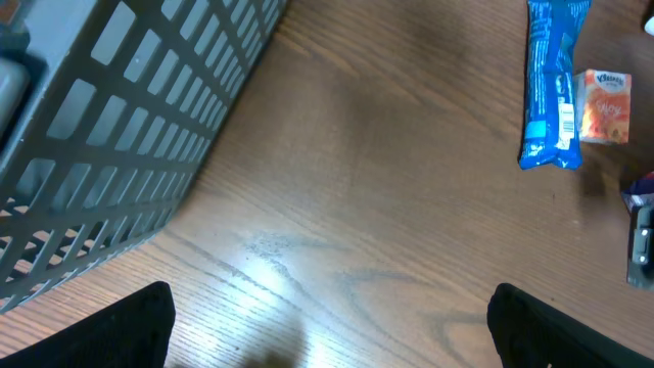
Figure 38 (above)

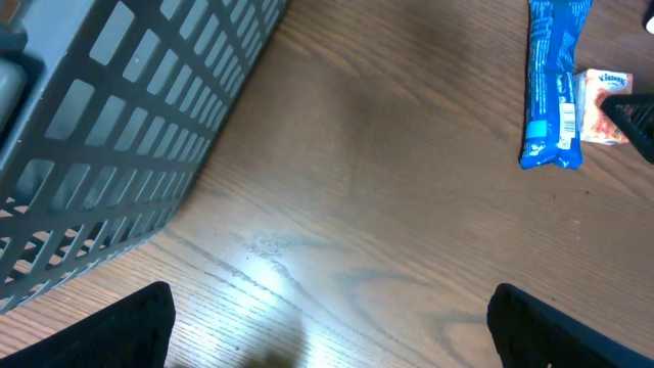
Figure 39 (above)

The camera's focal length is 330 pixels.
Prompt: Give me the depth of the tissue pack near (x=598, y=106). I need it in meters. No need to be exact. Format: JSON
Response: {"value_m": 0.35}

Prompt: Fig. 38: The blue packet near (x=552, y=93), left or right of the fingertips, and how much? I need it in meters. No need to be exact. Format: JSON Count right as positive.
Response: {"right_m": 0.24}

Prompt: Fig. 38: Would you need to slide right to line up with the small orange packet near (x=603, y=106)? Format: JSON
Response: {"value": true}

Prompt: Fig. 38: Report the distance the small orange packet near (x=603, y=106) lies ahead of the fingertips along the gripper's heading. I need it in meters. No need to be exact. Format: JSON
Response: {"value_m": 0.28}

